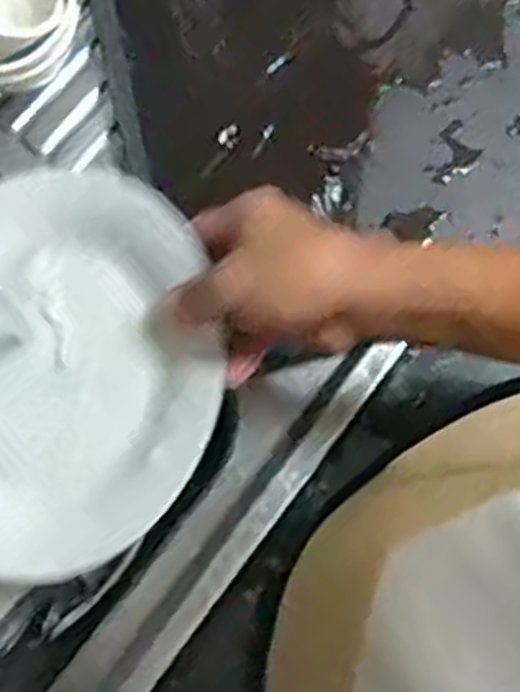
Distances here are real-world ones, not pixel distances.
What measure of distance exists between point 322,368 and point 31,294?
19.4 cm

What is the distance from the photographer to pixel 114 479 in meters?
0.56

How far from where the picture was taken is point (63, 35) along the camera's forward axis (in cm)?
60.3

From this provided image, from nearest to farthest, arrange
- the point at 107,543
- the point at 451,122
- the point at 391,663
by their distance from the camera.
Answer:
the point at 391,663, the point at 107,543, the point at 451,122

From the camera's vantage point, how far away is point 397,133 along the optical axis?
672 millimetres

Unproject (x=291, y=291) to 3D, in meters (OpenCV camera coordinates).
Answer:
(0.016, -0.028, 0.478)

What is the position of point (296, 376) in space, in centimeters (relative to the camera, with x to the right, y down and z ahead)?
(2.4, 2.0, 63.1)

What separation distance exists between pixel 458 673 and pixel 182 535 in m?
0.37

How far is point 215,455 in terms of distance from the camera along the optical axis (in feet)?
2.08

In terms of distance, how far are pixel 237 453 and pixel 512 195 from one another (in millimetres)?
261

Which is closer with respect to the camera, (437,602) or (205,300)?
(437,602)

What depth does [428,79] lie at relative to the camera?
673mm

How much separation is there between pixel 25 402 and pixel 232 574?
0.17m

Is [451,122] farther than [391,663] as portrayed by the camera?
Yes

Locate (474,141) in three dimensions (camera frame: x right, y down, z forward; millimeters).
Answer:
(154, -146, 663)

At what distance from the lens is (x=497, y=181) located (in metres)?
0.66

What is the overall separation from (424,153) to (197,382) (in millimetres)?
251

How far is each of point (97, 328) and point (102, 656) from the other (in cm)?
21.2

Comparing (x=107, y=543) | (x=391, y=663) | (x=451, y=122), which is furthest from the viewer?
(x=451, y=122)

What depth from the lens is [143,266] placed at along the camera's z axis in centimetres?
56.6

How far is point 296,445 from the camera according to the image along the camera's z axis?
62.9 cm

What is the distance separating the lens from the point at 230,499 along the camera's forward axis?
62.8 cm
